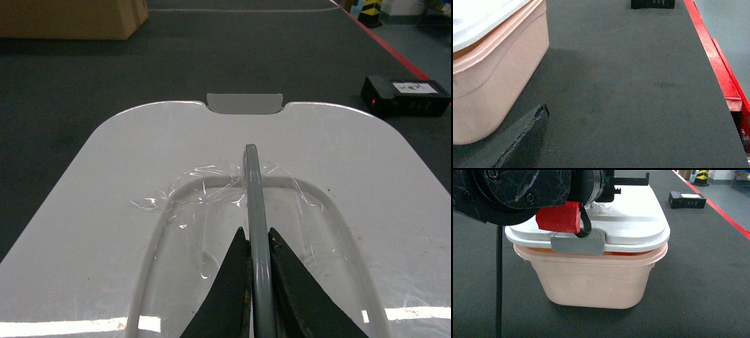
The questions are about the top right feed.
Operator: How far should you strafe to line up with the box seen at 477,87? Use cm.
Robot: Left 18.5 cm
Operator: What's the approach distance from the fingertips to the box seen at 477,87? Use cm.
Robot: Roughly 15.5 cm
